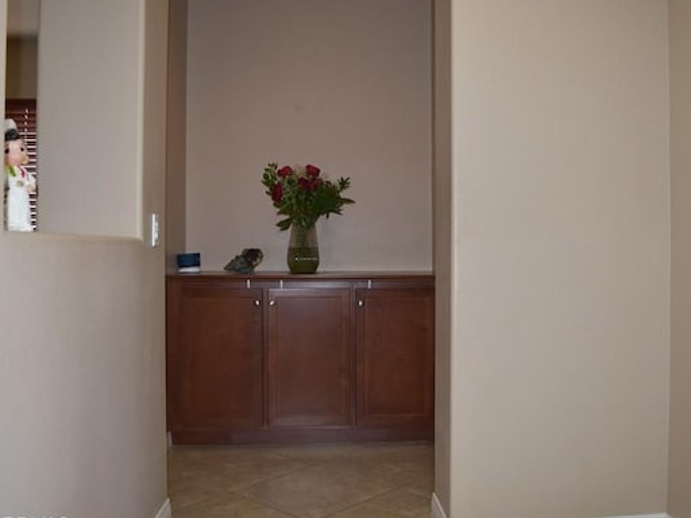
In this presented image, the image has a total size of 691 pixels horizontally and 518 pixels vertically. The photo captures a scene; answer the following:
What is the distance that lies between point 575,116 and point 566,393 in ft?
3.24

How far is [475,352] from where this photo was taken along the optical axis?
2.08m

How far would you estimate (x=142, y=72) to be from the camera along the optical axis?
2.04 metres

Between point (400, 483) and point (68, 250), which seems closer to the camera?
point (68, 250)

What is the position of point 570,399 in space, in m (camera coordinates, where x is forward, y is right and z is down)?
(2.11, 0.80, 0.50)

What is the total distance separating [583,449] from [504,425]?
310 millimetres

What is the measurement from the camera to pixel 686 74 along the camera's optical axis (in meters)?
2.01

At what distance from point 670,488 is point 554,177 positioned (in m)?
1.20

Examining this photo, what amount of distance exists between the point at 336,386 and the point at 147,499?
130 centimetres

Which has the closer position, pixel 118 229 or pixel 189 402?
pixel 118 229

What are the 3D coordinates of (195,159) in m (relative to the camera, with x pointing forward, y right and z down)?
(3.80, -0.93, -0.62)

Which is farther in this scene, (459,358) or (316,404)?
(316,404)

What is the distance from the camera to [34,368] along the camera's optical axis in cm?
136

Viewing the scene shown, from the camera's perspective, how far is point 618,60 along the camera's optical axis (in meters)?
2.11

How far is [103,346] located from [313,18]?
275 cm

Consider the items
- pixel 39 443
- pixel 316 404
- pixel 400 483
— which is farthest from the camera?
pixel 316 404

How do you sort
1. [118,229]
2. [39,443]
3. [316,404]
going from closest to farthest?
1. [39,443]
2. [118,229]
3. [316,404]

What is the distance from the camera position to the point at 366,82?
12.5 feet

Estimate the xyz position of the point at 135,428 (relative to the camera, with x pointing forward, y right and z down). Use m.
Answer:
(2.03, -0.69, 0.56)

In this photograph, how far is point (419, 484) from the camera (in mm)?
2730

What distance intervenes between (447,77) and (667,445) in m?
1.56

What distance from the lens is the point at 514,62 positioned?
2.09 meters

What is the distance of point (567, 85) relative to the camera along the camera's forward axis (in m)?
2.10
